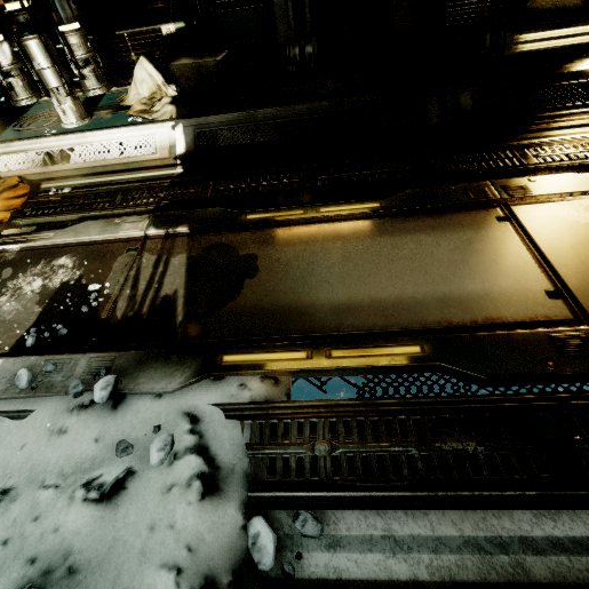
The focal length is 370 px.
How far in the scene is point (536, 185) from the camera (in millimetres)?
3592

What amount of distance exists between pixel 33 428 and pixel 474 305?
3172 millimetres

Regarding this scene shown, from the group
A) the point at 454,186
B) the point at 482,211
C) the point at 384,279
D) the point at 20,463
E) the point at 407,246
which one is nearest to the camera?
the point at 20,463

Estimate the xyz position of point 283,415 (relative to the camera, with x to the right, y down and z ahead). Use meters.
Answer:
(-0.07, 0.74, 2.31)

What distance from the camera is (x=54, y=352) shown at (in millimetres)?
2882

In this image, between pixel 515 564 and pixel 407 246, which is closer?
pixel 515 564

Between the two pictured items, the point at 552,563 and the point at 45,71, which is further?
the point at 45,71

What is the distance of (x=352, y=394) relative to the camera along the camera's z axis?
4.81 meters

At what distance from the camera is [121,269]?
3.49m

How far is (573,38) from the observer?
470 centimetres

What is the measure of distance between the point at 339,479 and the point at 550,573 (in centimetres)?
97

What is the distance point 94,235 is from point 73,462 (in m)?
2.53

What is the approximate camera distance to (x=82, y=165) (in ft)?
16.3

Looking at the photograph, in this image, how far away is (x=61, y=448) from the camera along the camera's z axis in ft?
7.37

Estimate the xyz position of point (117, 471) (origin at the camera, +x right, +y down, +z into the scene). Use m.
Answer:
(-0.98, 0.97, 2.05)

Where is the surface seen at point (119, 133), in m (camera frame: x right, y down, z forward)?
(-2.45, -2.27, 4.90)

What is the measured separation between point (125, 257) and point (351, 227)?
7.49ft

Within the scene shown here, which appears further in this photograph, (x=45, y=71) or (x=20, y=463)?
(x=45, y=71)

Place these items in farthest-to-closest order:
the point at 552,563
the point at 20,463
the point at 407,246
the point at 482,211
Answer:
the point at 482,211
the point at 407,246
the point at 20,463
the point at 552,563

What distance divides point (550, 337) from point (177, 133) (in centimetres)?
474

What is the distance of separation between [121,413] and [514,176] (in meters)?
4.25

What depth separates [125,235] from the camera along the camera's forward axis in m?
3.83

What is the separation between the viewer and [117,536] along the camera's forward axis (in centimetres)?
179
